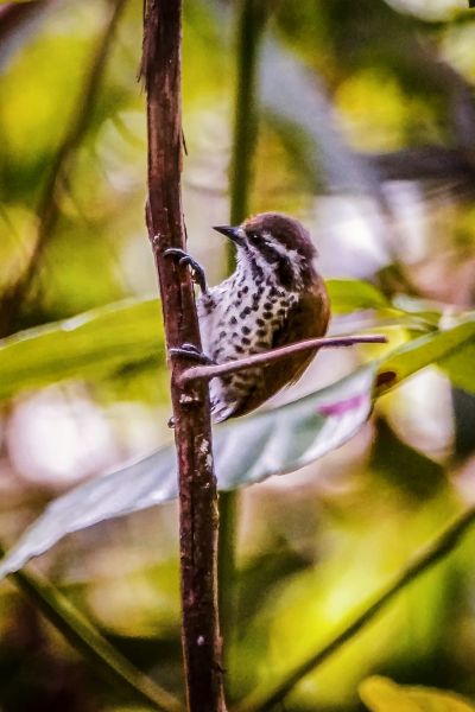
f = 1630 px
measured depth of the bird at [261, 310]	0.657 m
